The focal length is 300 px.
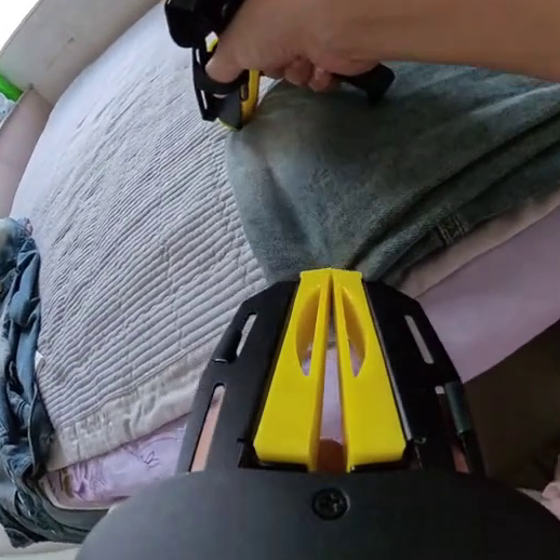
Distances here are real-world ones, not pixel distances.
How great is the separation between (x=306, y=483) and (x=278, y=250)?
0.573 ft

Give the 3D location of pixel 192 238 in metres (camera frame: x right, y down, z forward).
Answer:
(-0.084, -0.039, 0.286)

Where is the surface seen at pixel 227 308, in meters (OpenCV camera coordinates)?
(-0.043, 0.023, 0.245)

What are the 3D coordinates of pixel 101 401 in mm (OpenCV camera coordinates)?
(-207, 136, 304)

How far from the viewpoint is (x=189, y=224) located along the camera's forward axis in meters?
0.29

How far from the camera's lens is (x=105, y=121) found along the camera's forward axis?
66.2 cm

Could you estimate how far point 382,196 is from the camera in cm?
16.9

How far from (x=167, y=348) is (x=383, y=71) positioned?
285 millimetres

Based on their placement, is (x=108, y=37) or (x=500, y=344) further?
(x=108, y=37)

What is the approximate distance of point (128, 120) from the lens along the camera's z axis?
55.5cm

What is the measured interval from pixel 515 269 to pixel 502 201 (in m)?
0.05

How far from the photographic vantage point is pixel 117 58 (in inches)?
42.10

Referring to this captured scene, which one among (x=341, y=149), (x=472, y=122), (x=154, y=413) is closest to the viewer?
(x=472, y=122)

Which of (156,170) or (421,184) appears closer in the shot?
(421,184)

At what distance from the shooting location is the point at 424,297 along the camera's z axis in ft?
0.59

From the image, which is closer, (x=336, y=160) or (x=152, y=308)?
(x=336, y=160)

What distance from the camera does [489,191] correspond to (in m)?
0.14

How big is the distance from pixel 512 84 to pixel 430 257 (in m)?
0.14

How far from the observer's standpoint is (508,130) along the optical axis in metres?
0.14

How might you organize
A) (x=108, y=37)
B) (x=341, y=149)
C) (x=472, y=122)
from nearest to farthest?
(x=472, y=122)
(x=341, y=149)
(x=108, y=37)

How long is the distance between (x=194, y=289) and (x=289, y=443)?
8.69 inches

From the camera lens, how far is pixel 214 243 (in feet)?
0.89

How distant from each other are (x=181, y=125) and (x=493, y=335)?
0.45 m
